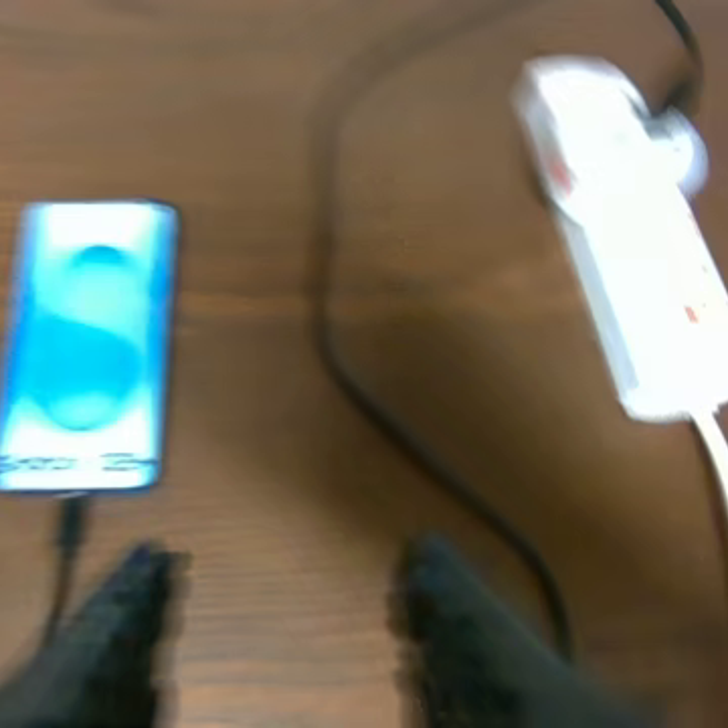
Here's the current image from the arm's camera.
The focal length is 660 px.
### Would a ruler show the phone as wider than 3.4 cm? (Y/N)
Y.

